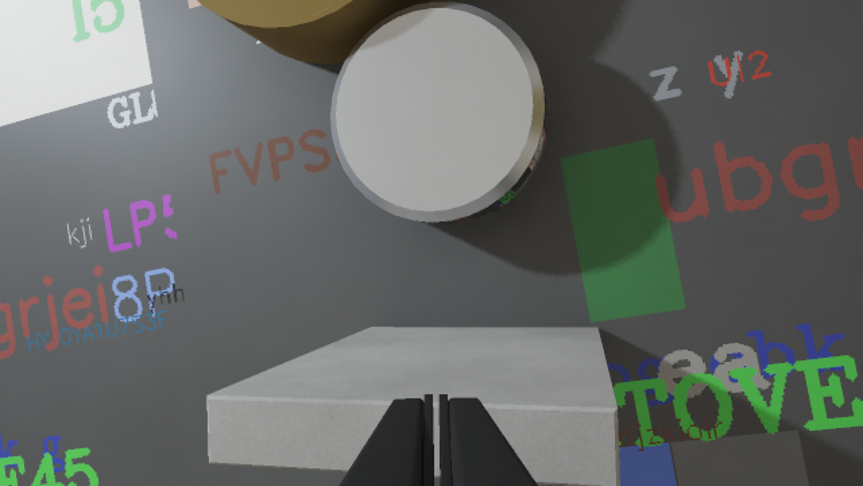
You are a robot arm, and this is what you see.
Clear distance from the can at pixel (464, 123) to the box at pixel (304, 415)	0.044 m
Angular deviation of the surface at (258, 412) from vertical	90°
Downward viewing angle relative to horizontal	76°
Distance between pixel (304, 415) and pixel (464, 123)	0.126 m
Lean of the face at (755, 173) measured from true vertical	90°
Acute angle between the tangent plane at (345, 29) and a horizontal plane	90°
